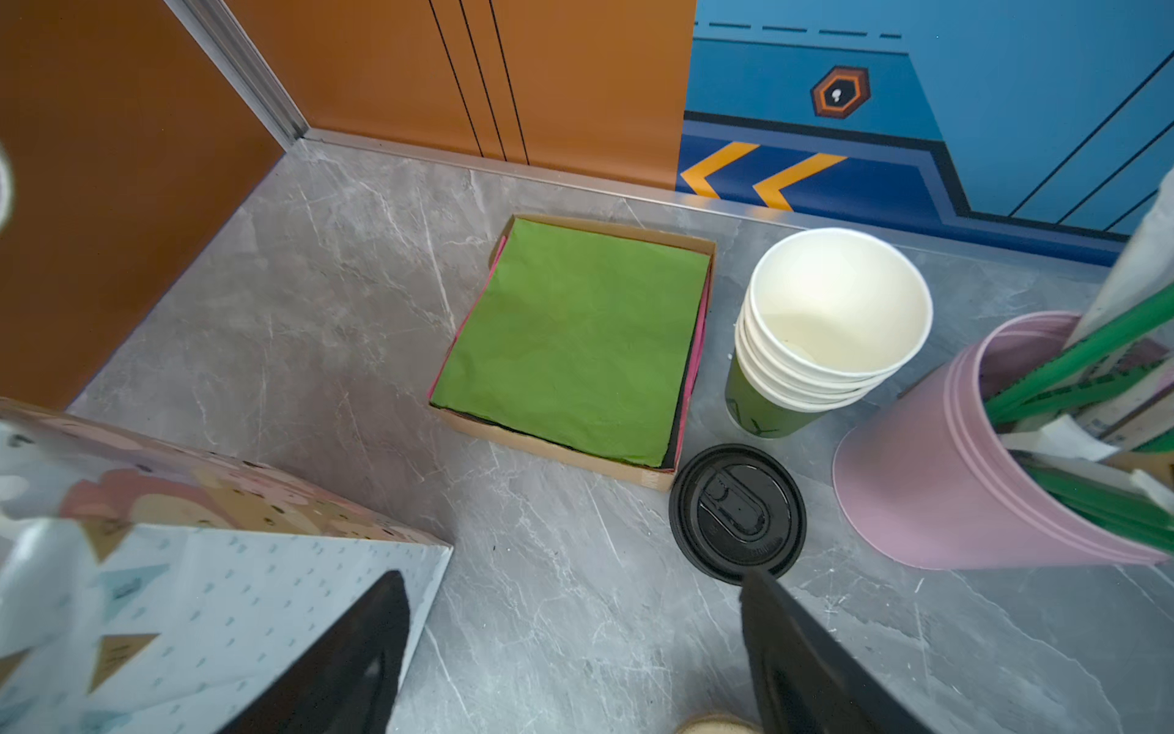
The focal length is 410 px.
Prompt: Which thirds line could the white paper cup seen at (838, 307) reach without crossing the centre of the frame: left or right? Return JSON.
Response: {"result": "right"}

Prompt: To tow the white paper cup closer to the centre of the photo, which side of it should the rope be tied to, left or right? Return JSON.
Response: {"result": "left"}

